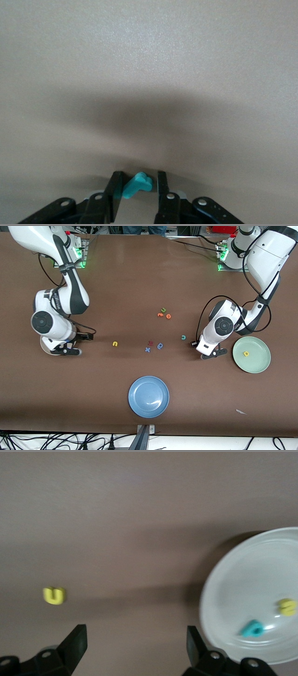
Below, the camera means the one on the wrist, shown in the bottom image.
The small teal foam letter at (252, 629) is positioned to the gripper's right.
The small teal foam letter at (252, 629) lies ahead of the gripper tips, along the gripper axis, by 9.3 cm.
